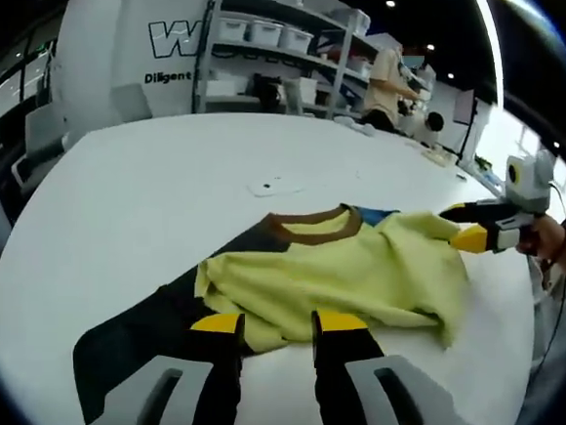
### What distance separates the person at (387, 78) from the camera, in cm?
Estimated at 108.0 cm.

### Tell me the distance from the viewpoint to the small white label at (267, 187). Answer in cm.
Depth: 31.2 cm.

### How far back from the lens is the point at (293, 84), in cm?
128.9 cm.

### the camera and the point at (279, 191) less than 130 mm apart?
no

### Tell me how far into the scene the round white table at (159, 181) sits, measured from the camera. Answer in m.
The camera is 0.276 m from the round white table at (159, 181).

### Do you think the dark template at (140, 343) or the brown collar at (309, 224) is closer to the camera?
The nearer one is the dark template.

